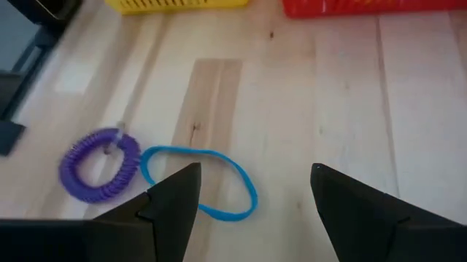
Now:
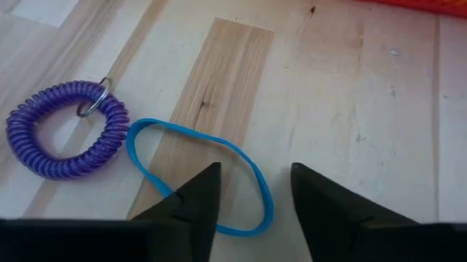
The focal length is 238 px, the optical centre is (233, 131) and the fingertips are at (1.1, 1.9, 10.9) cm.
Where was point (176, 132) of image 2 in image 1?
[177, 152]
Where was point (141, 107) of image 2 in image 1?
[149, 138]
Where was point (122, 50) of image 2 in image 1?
[130, 99]
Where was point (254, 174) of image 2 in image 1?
[240, 173]
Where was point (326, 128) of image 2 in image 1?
[293, 127]
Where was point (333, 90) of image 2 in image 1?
[296, 95]
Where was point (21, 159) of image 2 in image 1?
[71, 193]
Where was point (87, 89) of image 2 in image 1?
[109, 134]
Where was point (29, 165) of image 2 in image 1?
[76, 196]
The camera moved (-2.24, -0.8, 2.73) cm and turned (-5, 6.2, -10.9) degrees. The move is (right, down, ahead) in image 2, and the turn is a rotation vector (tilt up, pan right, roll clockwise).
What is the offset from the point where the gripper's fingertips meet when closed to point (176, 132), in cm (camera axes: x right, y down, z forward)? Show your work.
In image 1: (177, 152)
Lens distortion: small
With the camera's turn undone = (177, 152) rotated by (5, -6.2, 10.9) degrees = (148, 118)
Parallax in x = 148 - 176 = -28 px
Pixels from centre = 148 - 233 = -85 px
Depth = (focal length × move right - pixels from centre × move ahead) / parallax = (238 × (-2.24) - (-85) × 2.73) / (-28) = (-533.12 - (-232.05)) / (-28) = -301.07 / (-28) = 10.8 cm
Right of the camera = (x - centre x) × depth / focal length = (176 - 233) × 10.8 / 238 = -2.6 cm
Down from the camera = (y - centre y) × depth / focal length = (132 - 131) × 10.8 / 238 = 0.0 cm
From the fingertips = (right, down, depth) - fingertips = (-2.6, 0.0, 10.8) - (1.1, 1.9, 10.9) = (-3.7, -1.9, -0.1) cm
Between the fingers? maybe
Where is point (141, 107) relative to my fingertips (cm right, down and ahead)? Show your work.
In image 1: (149, 138)
Lens distortion: small
With the camera's turn undone = (149, 138) rotated by (5, -6.2, 10.9) degrees = (121, 98)
Parallax in x = 121 - 141 = -20 px
Pixels from centre = 121 - 233 = -112 px
Depth = (focal length × move right - pixels from centre × move ahead) / parallax = (238 × (-2.24) - (-112) × 2.73) / (-20) = (-533.12 - (-305.76)) / (-20) = -227.36 / (-20) = 11.4 cm
Right of the camera = (x - centre x) × depth / focal length = (141 - 233) × 11.4 / 238 = -4.4 cm
Down from the camera = (y - centre y) × depth / focal length = (107 - 131) × 11.4 / 238 = -1.1 cm
From the fingertips = (right, down, depth) - fingertips = (-4.4, -1.1, 11.4) - (1.1, 1.9, 10.9) = (-5.5, -3.0, 0.5) cm
Between the fingers? no
